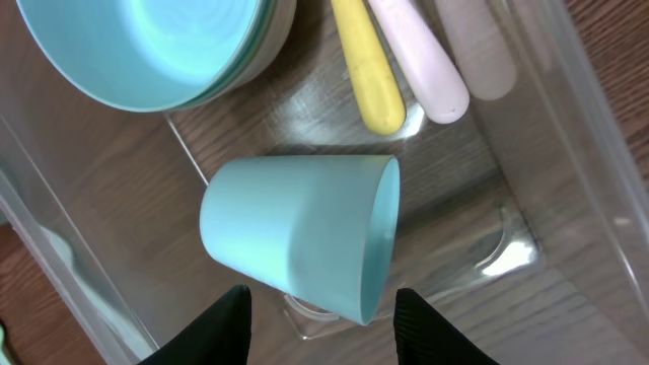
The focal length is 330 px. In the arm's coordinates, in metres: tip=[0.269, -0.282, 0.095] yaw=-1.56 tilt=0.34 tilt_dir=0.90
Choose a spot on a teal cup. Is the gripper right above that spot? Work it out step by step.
Teal cup: pixel (300, 211)
Where the gripper would land: (342, 260)
Error right in the image ≈ -0.020 m
Error up in the image ≈ 0.012 m
Image right, in the arm's axes = (cos(yaw), sin(yaw)) = (cos(-1.56), sin(-1.56)) = (0.011, -1.000)
Image up, in the arm's axes = (-sin(yaw), cos(yaw)) = (1.000, 0.011)
Move = error right * image right + error up * image up = -0.020 * (0.011, -1.000) + 0.012 * (1.000, 0.011) = (0.012, 0.020) m
New position = tip + move = (0.269, -0.282) + (0.012, 0.020) = (0.281, -0.262) m
Distance to move = sqrt(0.012^2 + 0.020^2) = 0.023 m
Lined up (within 0.02 m)? 0.023 >= 0.02, so no
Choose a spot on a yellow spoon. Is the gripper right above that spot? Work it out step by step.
Yellow spoon: pixel (375, 85)
Where the gripper would land: (342, 260)
Error right in the image ≈ 0.002 m
Error up in the image ≈ 0.063 m
Image right, in the arm's axes = (cos(yaw), sin(yaw)) = (cos(-1.56), sin(-1.56)) = (0.011, -1.000)
Image up, in the arm's axes = (-sin(yaw), cos(yaw)) = (1.000, 0.011)
Move = error right * image right + error up * image up = 0.002 * (0.011, -1.000) + 0.063 * (1.000, 0.011) = (0.063, -0.001) m
New position = tip + move = (0.269, -0.282) + (0.063, -0.001) = (0.332, -0.283) m
Distance to move = sqrt(0.063^2 + (-0.001)^2) = 0.063 m
Lined up (within 0.02 m)? 0.063 >= 0.02, so no
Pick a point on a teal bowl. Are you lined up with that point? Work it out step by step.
Teal bowl: pixel (145, 52)
Where the gripper would land: (342, 260)
Error right in the image ≈ -0.125 m
Error up in the image ≈ 0.081 m
Image right, in the arm's axes = (cos(yaw), sin(yaw)) = (cos(-1.56), sin(-1.56)) = (0.011, -1.000)
Image up, in the arm's axes = (-sin(yaw), cos(yaw)) = (1.000, 0.011)
Move = error right * image right + error up * image up = -0.125 * (0.011, -1.000) + 0.081 * (1.000, 0.011) = (0.080, 0.126) m
New position = tip + move = (0.269, -0.282) + (0.080, 0.126) = (0.349, -0.156) m
Distance to move = sqrt(0.080^2 + 0.126^2) = 0.149 m
Lined up (within 0.02 m)? 0.149 >= 0.02, so no
